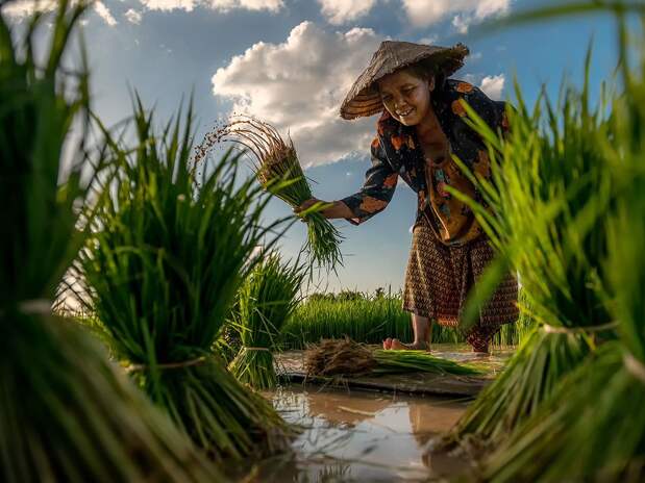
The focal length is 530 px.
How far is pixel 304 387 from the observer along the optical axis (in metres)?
2.11

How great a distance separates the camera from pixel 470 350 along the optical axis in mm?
3817

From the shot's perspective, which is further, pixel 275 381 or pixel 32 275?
pixel 275 381

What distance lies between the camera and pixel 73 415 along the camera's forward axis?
0.56 meters

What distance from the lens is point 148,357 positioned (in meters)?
0.92

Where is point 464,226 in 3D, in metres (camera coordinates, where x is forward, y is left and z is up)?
(3.30, -0.88, 0.09)

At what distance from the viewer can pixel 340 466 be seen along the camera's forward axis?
0.92 metres

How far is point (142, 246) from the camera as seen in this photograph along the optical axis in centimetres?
86

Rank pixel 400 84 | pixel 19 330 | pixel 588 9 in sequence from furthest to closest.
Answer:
pixel 400 84 > pixel 19 330 > pixel 588 9

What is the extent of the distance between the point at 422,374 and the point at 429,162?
157cm

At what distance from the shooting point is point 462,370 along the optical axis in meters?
2.17

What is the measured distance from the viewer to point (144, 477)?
1.81 ft

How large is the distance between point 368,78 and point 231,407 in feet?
7.59

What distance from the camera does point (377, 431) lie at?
1.22 m

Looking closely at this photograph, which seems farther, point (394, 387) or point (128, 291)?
point (394, 387)

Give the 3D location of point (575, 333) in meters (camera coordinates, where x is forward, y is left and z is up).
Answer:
(0.84, -0.40, -0.15)

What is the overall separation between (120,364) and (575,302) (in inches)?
31.0

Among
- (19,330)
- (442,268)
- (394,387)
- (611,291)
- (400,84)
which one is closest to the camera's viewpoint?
(19,330)

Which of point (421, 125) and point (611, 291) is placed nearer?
point (611, 291)

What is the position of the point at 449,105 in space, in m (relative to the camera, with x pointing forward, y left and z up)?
(3.10, -0.74, 0.79)

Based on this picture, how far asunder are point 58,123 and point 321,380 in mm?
1694

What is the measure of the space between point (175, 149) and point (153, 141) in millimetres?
44

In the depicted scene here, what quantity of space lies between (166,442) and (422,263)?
304 cm
